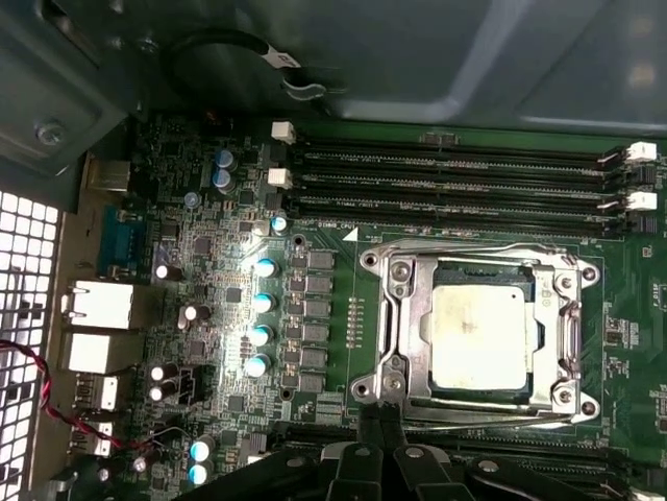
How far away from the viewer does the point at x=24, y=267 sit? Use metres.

It's 0.136 m away.

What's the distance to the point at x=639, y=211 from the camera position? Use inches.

Its depth is about 6.4 in.

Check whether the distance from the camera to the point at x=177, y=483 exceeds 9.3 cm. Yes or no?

yes

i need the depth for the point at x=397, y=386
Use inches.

Close to 6.7 in.

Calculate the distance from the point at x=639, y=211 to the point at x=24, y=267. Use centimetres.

I get 22.8 cm.

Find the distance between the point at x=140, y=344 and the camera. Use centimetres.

Estimated at 17.7 cm.

